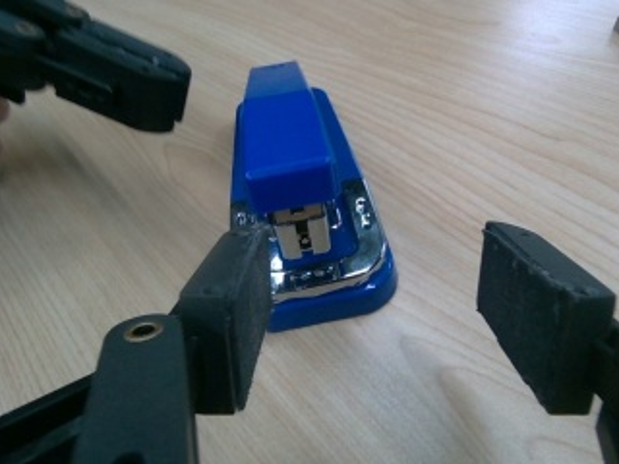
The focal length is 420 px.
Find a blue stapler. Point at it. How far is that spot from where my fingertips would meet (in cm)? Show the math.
Where the fingertips would meet: at (376, 256), depth ≈ 11.2 cm
Blue stapler: at (300, 194), depth ≈ 10.9 cm
Ahead = object depth − fingertip depth = 10.9 − 11.2 = -0.3 cm
Right of the fingertips ≈ -2.0 cm
Down from the fingertips ≈ -1.6 cm
Distance = √(ahead² + right² + down²) = √((-0.3)² + (-2.0)² + (-1.6)²) = 2.6 cm
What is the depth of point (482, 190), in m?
0.180
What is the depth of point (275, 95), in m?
0.136
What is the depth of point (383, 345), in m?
0.136
